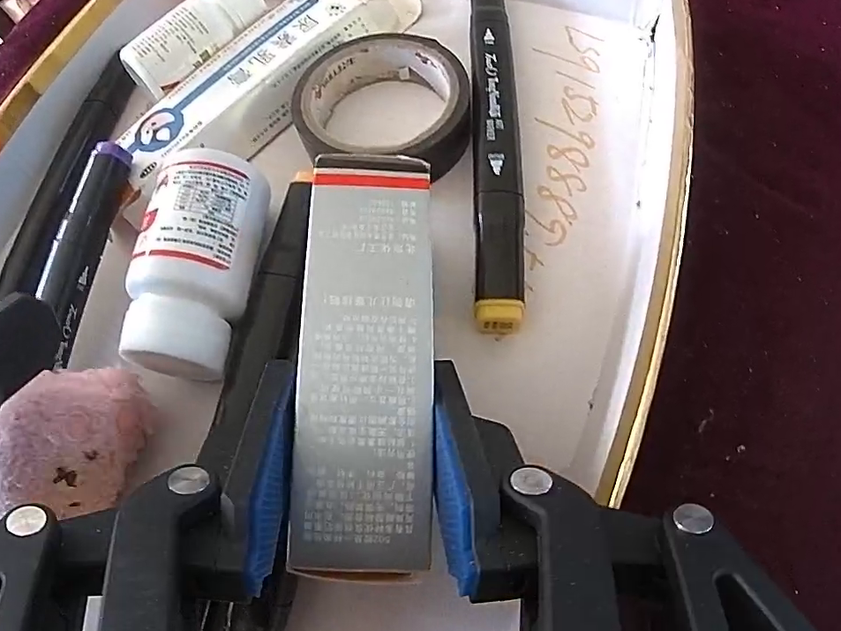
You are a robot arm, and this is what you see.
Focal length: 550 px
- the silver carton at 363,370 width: 2.7 cm
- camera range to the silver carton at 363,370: 10.5 cm
